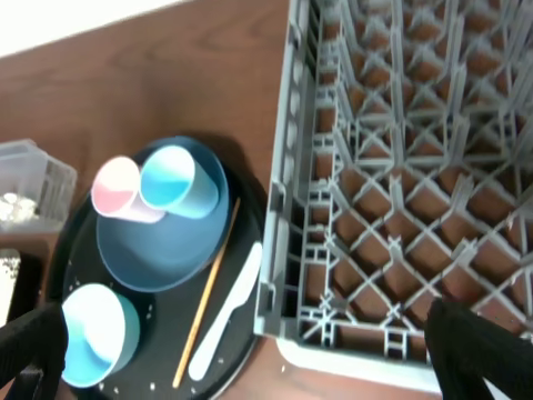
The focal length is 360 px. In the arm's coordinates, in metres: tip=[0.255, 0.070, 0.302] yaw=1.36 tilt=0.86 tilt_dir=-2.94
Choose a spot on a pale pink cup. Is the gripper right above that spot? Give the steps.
Pale pink cup: at (117, 199)
Going straight down, the gripper lands at: (372, 328)
Gap right in the picture ≈ -0.288 m
Gap up in the picture ≈ 0.151 m
Picture right, in the arm's axes = (cos(yaw), sin(yaw)) = (cos(1.36), sin(1.36)) = (0.209, 0.978)
Picture up, in the arm's axes = (-sin(yaw), cos(yaw)) = (-0.978, 0.209)
Move = gap right × picture right + gap up × picture up = -0.288 × (0.209, 0.978) + 0.151 × (-0.978, 0.209) = (-0.208, -0.250) m
Target = tip + move = (0.255, 0.070) + (-0.208, -0.250) = (0.047, -0.180) m
Length of the move = √((-0.208)² + (-0.250)²) = 0.325 m
Lined up (within 0.02 m)? 0.325 ≥ 0.02, so no
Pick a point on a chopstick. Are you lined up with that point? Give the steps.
Chopstick: at (203, 306)
Going straight down, the gripper lands at: (372, 328)
Gap right in the picture ≈ -0.195 m
Gap up in the picture ≈ 0.024 m
Picture right, in the arm's axes = (cos(yaw), sin(yaw)) = (cos(1.36), sin(1.36)) = (0.209, 0.978)
Picture up, in the arm's axes = (-sin(yaw), cos(yaw)) = (-0.978, 0.209)
Move = gap right × picture right + gap up × picture up = -0.195 × (0.209, 0.978) + 0.024 × (-0.978, 0.209) = (-0.064, -0.186) m
Target = tip + move = (0.255, 0.070) + (-0.064, -0.186) = (0.191, -0.116) m
Length of the move = √((-0.064)² + (-0.186)²) = 0.197 m
Lined up (within 0.02 m)? 0.197 ≥ 0.02, so no
